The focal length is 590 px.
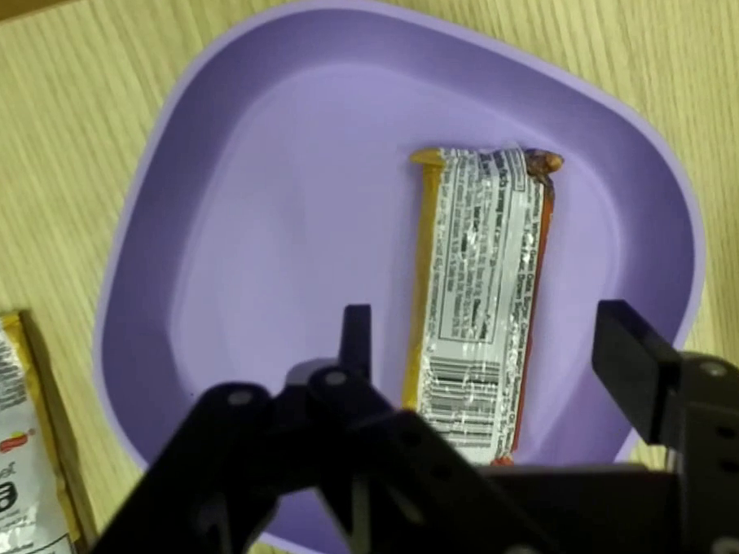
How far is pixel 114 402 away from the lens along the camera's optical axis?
0.672 feet

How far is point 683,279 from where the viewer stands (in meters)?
0.191

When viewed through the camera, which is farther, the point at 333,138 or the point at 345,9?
the point at 333,138

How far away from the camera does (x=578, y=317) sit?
22.1 centimetres

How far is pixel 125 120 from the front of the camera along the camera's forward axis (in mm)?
214

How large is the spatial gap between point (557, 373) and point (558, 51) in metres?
0.117

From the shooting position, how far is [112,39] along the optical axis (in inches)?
8.19

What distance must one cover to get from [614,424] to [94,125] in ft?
0.697

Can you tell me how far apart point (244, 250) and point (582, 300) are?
127 mm

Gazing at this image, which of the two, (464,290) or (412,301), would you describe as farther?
(412,301)

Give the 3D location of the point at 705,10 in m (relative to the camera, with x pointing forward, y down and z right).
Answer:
(0.199, -0.090, 0.114)

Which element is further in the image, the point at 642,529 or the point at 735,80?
the point at 735,80

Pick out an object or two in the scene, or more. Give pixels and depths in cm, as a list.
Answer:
- purple dish (289, 212): 21.8 cm

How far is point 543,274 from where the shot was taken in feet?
0.719

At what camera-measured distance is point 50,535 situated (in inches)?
9.11

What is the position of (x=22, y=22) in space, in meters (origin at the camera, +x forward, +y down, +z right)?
(0.208, -0.089, -0.121)

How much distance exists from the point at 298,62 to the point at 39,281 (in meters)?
0.129

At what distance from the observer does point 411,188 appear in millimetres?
214
